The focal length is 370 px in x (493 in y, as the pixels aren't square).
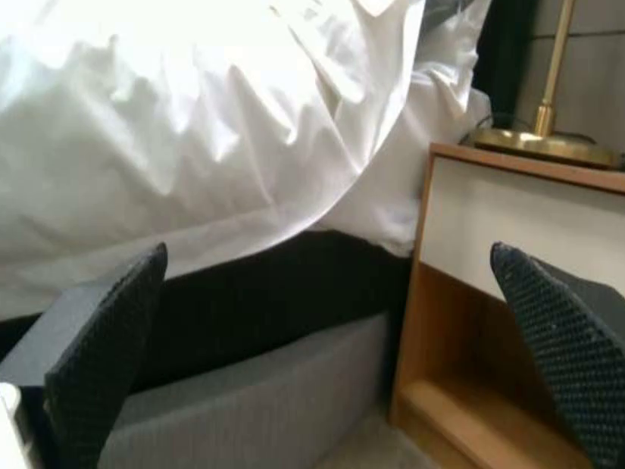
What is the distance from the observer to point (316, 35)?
444 mm

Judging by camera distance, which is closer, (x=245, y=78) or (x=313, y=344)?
(x=245, y=78)

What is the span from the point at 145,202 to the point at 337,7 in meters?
0.283

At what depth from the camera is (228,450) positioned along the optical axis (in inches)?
20.52

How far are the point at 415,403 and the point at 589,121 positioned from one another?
56.8 centimetres

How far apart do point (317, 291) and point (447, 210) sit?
0.265m

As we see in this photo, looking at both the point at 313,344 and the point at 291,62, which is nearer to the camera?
the point at 291,62

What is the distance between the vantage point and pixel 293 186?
0.437 m

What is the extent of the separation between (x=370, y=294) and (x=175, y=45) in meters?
0.502

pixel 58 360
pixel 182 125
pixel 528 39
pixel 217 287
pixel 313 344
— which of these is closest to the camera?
pixel 58 360

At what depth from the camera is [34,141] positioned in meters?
0.273

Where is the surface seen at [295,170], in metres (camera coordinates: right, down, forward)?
(-0.022, -0.056, 0.433)

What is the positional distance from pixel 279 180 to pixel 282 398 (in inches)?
11.37

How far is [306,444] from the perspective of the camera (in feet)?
2.130

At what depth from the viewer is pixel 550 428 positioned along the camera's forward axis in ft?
2.506

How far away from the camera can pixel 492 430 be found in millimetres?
731

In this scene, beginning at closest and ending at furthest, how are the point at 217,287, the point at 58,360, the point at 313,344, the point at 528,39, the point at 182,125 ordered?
the point at 58,360, the point at 182,125, the point at 217,287, the point at 313,344, the point at 528,39

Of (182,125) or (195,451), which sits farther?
(195,451)

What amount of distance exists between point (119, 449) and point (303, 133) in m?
0.351

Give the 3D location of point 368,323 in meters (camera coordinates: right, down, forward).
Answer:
(0.111, 0.136, 0.743)

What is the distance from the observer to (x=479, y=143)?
0.692 m

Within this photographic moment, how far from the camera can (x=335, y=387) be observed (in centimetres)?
68.8

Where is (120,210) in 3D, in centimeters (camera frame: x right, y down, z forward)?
(-17.8, -1.7, 32.9)
